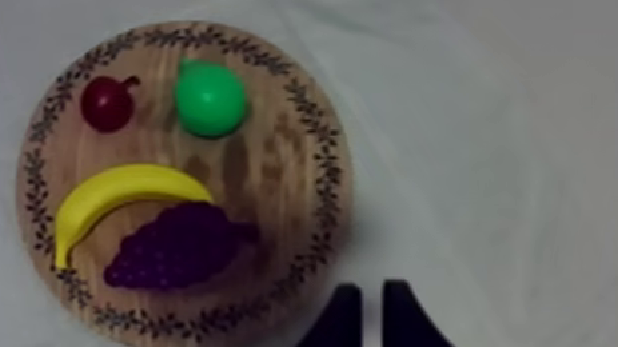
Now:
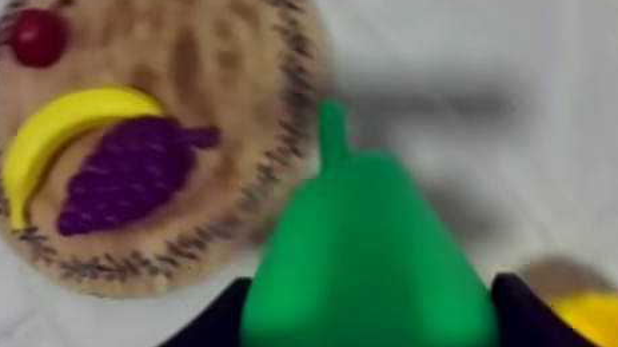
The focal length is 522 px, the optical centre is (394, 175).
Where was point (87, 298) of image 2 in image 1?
[112, 343]
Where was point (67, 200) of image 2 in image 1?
[118, 256]
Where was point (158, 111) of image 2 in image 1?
[212, 201]
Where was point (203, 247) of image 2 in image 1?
[234, 322]
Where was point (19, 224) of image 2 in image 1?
[62, 265]
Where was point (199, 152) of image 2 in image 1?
[241, 244]
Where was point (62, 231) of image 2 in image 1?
[107, 281]
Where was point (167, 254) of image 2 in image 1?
[200, 321]
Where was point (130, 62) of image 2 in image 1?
[185, 150]
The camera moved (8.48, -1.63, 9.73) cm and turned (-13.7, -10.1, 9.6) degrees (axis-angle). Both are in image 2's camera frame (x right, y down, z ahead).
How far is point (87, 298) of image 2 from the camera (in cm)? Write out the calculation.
Match in image 1: (112, 343)
Lens distortion: too large to triangulate
Estimated depth ~ 33.2 cm
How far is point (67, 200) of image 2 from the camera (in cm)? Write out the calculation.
Match in image 1: (118, 256)
Lens distortion: too large to triangulate
Estimated depth ~ 30.5 cm
